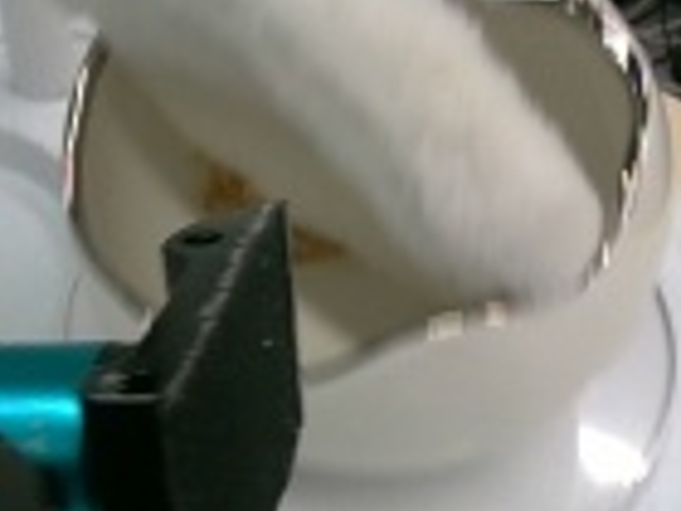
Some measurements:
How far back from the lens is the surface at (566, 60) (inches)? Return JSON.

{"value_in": 9.2}

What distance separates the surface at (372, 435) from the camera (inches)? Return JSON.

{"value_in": 8.2}

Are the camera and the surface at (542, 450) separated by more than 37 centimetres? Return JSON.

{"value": false}

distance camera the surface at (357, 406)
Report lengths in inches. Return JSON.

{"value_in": 7.9}

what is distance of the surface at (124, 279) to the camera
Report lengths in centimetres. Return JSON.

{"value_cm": 22.0}

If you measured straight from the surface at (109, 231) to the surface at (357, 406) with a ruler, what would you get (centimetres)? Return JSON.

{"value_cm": 6.9}

